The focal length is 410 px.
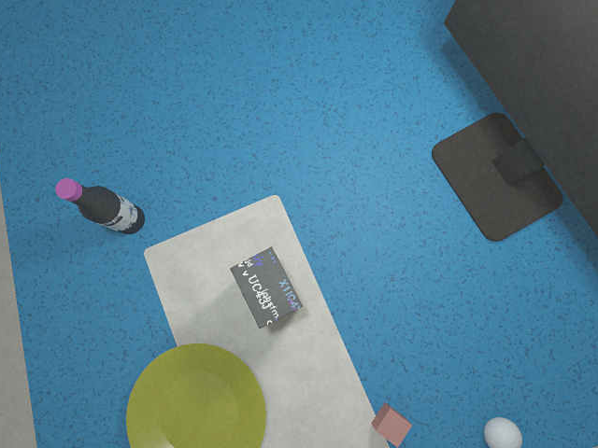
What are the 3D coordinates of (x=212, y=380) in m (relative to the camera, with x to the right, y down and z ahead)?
(-0.158, 0.284, 0.742)

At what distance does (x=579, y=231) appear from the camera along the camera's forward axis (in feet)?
2.63

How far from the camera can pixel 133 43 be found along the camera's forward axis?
2.848ft

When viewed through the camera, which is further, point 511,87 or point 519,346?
point 519,346

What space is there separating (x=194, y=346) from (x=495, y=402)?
1.774ft

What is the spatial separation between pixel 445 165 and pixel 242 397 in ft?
1.89

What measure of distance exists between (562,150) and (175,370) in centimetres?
72.4

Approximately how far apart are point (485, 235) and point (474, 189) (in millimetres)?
91

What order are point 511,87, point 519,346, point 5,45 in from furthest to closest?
point 5,45 > point 519,346 > point 511,87

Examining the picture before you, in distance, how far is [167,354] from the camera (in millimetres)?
730

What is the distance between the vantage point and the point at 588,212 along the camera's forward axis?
2.111ft

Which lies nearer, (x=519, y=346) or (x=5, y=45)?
(x=519, y=346)

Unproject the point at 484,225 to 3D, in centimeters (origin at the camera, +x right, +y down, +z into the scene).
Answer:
(34.5, 0.3, 79.2)

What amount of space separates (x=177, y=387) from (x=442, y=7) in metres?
0.93

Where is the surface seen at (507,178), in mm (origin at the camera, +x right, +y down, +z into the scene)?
(390, -85, 796)

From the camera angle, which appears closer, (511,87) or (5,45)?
(511,87)

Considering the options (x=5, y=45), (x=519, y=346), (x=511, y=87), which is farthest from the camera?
(x=5, y=45)

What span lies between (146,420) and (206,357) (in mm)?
151

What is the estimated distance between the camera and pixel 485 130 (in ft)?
2.71

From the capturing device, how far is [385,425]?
695 mm

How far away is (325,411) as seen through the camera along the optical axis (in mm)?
738

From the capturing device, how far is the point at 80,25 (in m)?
0.88

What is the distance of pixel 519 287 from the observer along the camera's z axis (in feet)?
2.56
